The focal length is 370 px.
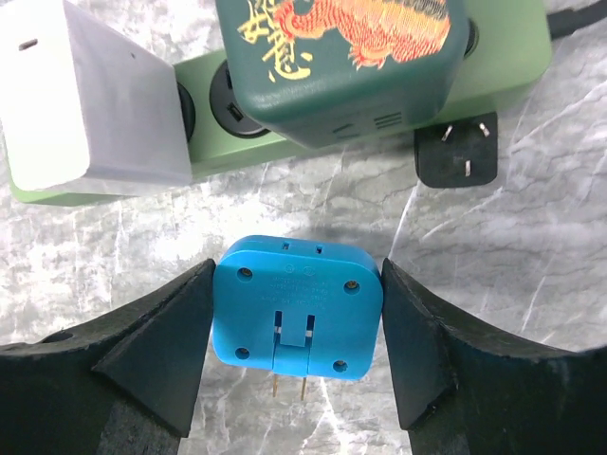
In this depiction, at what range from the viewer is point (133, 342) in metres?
0.079

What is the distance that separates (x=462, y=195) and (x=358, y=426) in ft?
0.486

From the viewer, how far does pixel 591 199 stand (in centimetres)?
17.4

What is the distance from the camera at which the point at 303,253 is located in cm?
13.7

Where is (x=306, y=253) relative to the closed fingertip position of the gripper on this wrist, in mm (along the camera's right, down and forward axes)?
(4, -8, -12)

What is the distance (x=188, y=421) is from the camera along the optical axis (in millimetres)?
114

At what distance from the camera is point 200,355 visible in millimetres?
125

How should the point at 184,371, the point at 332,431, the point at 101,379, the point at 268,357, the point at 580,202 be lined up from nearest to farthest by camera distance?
the point at 101,379 → the point at 184,371 → the point at 268,357 → the point at 580,202 → the point at 332,431

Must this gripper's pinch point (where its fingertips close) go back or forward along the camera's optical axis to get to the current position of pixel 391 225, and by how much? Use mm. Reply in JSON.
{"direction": "forward", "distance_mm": 44}

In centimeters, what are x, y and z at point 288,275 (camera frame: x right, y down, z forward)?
(-0.8, 1.8, 13.6)

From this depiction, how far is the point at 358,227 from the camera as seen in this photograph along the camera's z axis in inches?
7.75

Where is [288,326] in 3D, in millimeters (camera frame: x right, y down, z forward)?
(-8, 39, 144)

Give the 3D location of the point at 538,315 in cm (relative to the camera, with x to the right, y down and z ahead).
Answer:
(11.7, 4.6, 19.0)

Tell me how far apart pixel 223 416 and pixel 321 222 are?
0.145 m

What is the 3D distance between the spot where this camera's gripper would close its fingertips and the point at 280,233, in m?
0.059

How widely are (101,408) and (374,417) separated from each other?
188 mm

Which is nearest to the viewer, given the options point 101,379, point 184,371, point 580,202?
point 101,379

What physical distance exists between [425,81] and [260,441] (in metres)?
0.237

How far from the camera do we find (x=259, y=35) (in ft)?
0.291

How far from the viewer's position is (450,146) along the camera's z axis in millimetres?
163

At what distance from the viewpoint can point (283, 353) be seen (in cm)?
14.9

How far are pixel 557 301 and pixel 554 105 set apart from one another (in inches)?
3.79

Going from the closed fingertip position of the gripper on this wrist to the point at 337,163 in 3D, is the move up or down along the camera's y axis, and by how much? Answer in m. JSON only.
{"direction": "up", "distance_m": 0.050}

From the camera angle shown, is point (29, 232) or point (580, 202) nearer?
point (580, 202)

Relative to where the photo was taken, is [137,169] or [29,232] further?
[29,232]

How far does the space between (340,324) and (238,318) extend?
0.130 feet

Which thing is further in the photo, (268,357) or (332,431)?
(332,431)
